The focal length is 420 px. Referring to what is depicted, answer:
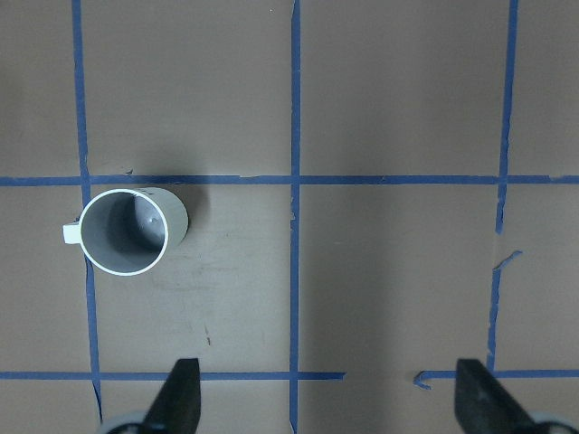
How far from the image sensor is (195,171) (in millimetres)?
478

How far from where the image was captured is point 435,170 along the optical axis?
1.576ft

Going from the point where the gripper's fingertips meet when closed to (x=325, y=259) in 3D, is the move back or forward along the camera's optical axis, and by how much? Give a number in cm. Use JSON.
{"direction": "forward", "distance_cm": 33.2}

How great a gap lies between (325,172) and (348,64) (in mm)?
121

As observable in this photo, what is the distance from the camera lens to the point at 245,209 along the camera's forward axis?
1.587 feet

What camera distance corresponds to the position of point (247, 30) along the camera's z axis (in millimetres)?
459

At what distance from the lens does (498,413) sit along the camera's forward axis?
114mm

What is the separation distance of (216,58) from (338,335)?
1.146 ft

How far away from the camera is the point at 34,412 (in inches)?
20.14

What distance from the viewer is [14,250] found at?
48.7 cm

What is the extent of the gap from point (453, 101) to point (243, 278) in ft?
1.028

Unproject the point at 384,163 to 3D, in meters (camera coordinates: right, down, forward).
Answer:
(0.105, -0.063, 0.479)

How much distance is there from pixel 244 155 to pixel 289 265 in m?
0.138

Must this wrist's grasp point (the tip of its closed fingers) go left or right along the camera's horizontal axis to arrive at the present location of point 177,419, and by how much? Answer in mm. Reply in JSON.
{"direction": "left", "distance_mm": 45}

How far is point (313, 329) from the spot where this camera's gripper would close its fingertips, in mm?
351

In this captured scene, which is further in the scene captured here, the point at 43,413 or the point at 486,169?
the point at 43,413

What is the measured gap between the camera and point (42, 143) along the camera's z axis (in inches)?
18.58

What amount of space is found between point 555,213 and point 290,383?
1.222 feet

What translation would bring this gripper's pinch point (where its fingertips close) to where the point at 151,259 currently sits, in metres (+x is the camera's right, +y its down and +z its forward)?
(-0.164, -0.014, 0.292)

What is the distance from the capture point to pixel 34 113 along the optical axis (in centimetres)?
46.7

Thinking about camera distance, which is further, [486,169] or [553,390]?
[553,390]

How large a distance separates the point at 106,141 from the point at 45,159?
7.3 cm

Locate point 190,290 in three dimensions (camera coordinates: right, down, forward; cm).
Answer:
(-12.0, 8.5, 49.5)

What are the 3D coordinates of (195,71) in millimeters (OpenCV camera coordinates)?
(-106, -163, 464)
